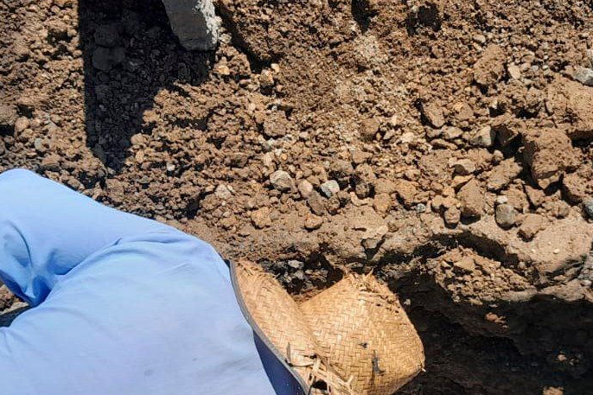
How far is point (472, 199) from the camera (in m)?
2.01
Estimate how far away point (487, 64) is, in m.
2.04
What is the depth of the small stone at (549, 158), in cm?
195.8
